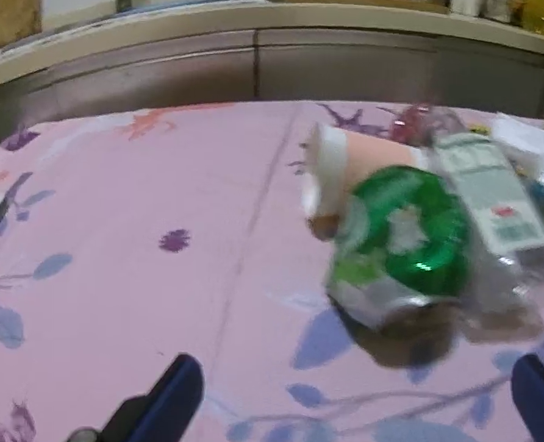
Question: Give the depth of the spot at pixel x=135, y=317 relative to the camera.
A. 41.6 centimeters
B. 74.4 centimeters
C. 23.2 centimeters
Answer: C

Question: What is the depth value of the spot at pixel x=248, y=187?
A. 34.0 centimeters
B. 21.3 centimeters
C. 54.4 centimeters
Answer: A

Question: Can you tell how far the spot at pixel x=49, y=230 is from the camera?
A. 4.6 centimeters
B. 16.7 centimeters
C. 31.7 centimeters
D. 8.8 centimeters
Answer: C

